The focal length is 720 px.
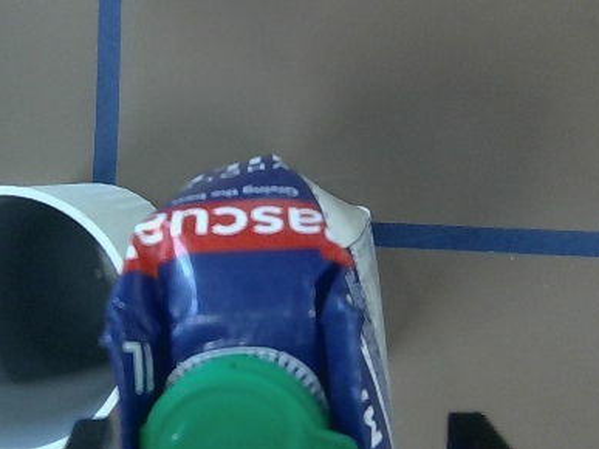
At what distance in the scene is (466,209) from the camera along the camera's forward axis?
29.6 centimetres

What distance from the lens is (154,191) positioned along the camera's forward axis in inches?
11.81

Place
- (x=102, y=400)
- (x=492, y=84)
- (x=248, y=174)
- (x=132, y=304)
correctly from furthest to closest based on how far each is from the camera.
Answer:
(x=492, y=84)
(x=102, y=400)
(x=248, y=174)
(x=132, y=304)

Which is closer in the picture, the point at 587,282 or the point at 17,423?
the point at 17,423

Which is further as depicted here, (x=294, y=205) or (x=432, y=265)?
(x=432, y=265)

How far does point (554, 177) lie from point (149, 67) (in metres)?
0.169

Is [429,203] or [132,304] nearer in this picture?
[132,304]

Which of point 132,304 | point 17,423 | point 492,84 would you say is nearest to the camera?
point 132,304

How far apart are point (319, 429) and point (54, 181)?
0.222m

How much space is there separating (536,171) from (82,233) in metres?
0.187

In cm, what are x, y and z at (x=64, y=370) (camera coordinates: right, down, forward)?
(-9.6, 6.0, 29.0)

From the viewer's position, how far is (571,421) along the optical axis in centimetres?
30.3

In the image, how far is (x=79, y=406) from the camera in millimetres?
251

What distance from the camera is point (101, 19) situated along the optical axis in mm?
294

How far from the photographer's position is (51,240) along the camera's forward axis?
0.987 ft

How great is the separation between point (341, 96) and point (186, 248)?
0.178 metres

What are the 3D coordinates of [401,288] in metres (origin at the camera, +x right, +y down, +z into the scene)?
(0.041, 0.026, 0.300)

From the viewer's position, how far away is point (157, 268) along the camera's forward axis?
5.11 inches

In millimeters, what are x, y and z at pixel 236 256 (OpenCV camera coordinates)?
(-11, 6, 127)

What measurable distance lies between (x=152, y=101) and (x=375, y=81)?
0.092 meters

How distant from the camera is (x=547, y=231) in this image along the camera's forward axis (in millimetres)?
296

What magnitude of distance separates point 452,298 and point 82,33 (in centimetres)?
18.8

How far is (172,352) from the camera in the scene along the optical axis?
12.3 cm
